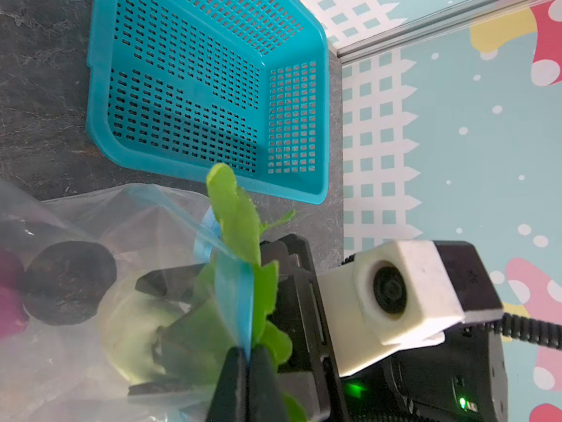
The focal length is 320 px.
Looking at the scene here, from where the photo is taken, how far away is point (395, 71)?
776 millimetres

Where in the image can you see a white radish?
(128, 333)

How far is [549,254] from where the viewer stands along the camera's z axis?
2.028 feet

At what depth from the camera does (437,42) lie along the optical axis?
72.8 centimetres

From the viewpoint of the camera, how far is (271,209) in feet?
1.80

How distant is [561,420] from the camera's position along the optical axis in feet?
1.99

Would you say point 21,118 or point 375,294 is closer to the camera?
point 375,294

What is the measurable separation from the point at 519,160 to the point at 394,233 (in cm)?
25.8

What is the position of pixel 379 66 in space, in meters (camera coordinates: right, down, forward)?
(0.239, -0.334, 0.796)

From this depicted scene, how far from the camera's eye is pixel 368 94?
0.81 metres

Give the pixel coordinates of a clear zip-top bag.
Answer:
(18, 402)

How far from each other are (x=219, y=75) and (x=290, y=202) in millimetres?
250

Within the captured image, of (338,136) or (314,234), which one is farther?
(338,136)

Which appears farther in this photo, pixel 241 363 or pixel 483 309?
pixel 483 309

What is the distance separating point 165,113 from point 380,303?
326 millimetres

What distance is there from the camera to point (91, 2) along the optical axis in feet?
0.97

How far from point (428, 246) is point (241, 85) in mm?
424

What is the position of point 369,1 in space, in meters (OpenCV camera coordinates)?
(0.183, -0.412, 0.664)

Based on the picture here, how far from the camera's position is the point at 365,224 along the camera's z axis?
0.80 metres
